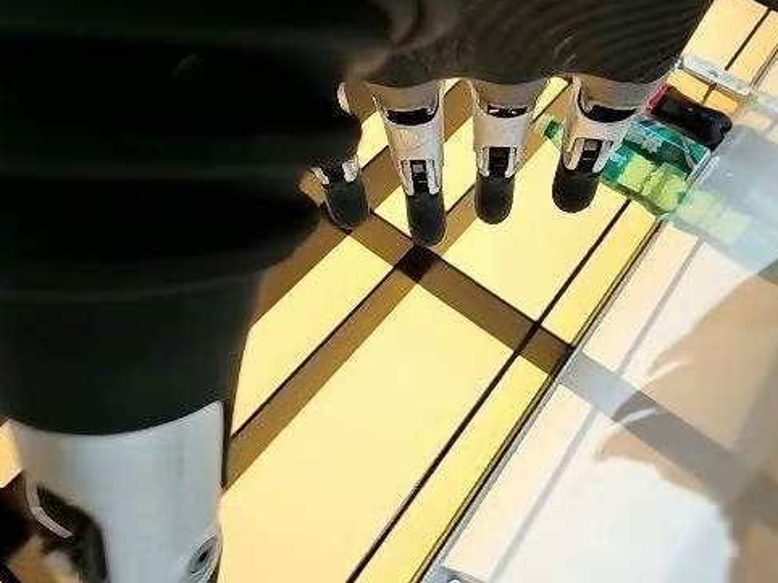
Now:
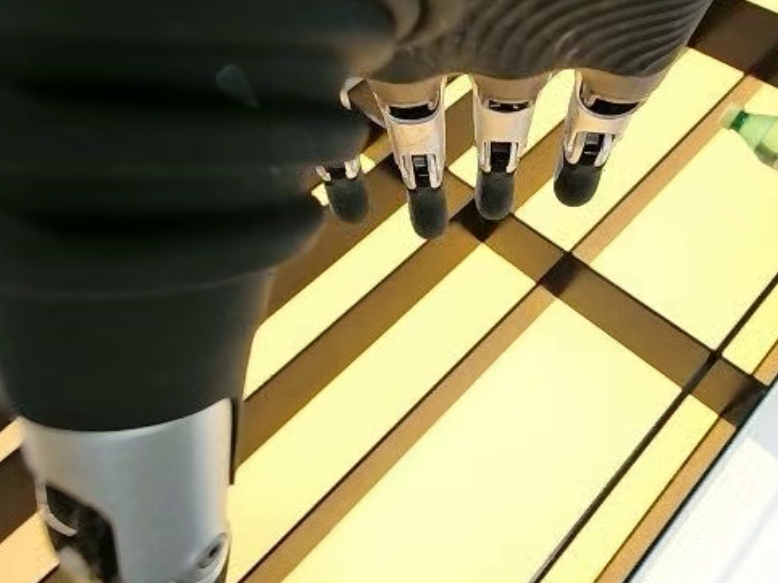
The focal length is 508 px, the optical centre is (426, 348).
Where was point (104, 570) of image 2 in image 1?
on the gripper
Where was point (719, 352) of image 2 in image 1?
[539, 322]
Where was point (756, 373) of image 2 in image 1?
[565, 337]
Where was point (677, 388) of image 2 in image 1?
[509, 350]
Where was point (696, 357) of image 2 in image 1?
[522, 326]
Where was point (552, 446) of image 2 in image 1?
[406, 411]
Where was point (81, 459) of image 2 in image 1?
on the gripper
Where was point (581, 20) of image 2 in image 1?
on the gripper
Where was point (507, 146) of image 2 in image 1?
on the gripper
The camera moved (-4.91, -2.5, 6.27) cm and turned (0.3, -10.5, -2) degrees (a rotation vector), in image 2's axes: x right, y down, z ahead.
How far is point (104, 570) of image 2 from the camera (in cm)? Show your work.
In image 1: it moves with the camera, so can't triangulate
Depth ≈ 7.2 cm
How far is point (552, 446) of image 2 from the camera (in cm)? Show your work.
In image 1: (406, 411)
Lens distortion: small
Corrected for the turn = (406, 411) rotated by (-0.3, 10.5, 2) degrees = (497, 415)
Disparity in x = 497 - 552 = -55 px
Pixels from centre = 497 - 426 = 71 px
Depth = (focal length * move right - pixels from centre * move ahead) / disparity = (508 * (-4.91) - 71 * 6.27) / (-55) = (-2494.28 - 445.17) / (-55) = -2939.45 / (-55) = 53.4 cm
